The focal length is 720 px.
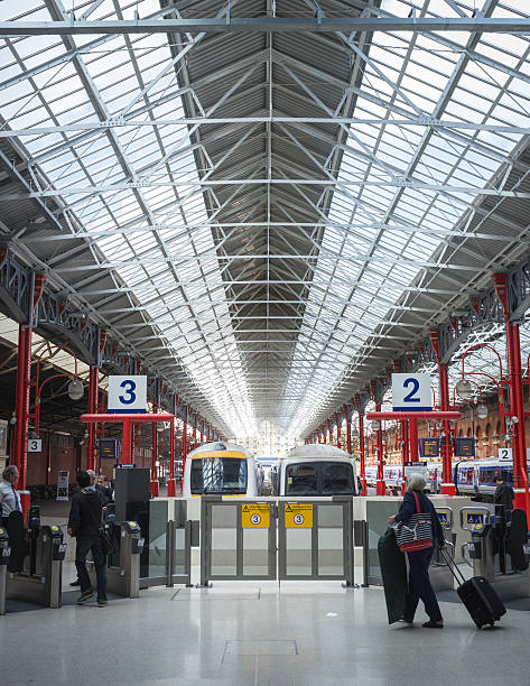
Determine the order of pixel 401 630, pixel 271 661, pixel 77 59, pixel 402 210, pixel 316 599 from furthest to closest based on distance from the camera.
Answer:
pixel 402 210 > pixel 77 59 > pixel 316 599 > pixel 401 630 > pixel 271 661

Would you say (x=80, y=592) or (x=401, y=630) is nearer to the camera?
(x=401, y=630)

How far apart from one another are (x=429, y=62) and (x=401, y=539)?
11.8 m

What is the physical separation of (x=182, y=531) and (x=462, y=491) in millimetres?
38051

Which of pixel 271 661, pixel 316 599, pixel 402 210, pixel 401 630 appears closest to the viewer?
pixel 271 661

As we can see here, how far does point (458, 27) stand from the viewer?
9.33m

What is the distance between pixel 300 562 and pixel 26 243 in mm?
14784

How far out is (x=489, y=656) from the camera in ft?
24.1

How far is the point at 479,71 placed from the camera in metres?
16.0

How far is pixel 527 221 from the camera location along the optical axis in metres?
21.7

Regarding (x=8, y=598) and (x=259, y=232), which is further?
(x=259, y=232)

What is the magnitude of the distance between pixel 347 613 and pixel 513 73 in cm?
1138

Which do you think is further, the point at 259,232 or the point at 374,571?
the point at 259,232

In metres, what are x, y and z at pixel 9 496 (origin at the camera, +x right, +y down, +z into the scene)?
(-3.79, 2.27, 10.63)

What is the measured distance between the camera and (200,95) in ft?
62.5

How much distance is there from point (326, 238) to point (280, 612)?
73.1 feet

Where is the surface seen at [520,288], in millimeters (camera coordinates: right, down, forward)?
(8752, -1862, 24531)

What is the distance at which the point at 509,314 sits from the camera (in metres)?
24.8

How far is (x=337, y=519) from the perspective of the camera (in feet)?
39.5

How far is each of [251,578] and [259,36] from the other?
41.2 feet

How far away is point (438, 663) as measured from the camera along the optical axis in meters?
7.11

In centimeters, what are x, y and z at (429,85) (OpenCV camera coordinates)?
(394, -614, 1711)

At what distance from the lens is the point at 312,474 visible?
2030cm
